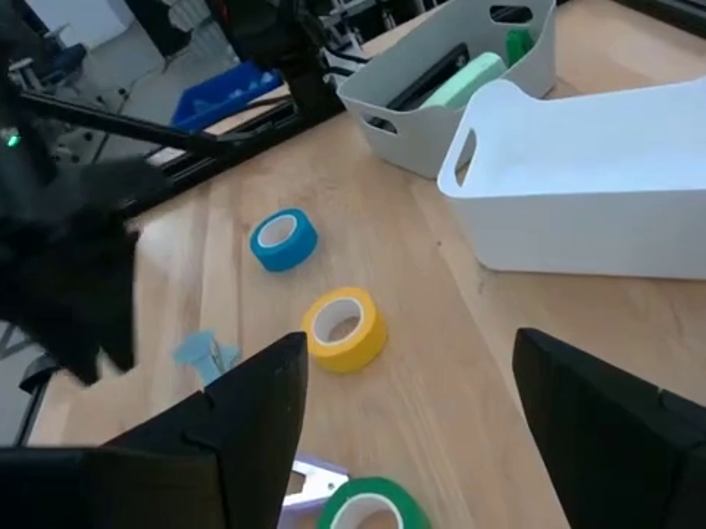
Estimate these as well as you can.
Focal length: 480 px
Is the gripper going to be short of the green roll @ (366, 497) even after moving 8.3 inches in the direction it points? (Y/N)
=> N.
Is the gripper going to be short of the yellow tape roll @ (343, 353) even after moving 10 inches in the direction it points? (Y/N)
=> N.
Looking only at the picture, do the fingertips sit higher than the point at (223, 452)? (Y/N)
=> Y.
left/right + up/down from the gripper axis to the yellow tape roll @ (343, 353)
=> 1.0 inches left, then 4.6 inches down.
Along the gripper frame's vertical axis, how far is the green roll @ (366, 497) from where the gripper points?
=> 6.0 inches down.
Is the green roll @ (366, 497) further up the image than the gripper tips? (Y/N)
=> N.
